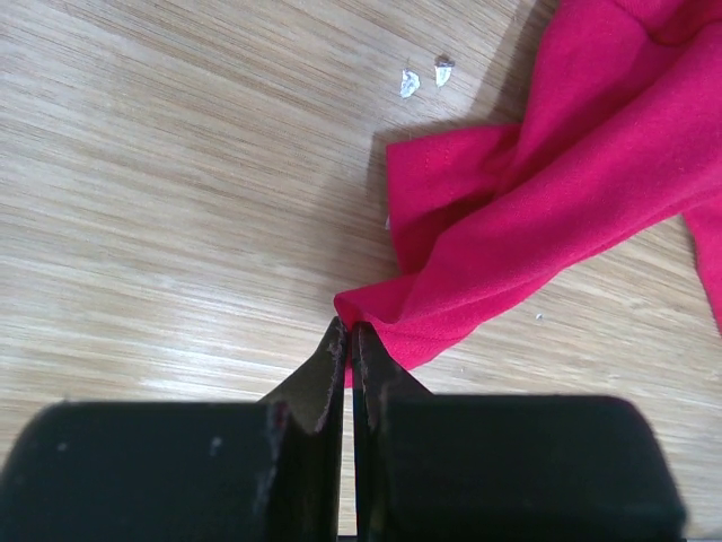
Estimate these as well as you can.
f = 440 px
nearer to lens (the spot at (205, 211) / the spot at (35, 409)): The spot at (205, 211)
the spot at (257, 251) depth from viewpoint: 15.3 cm
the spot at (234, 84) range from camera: 12.2 cm
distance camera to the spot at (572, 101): 13.3 cm
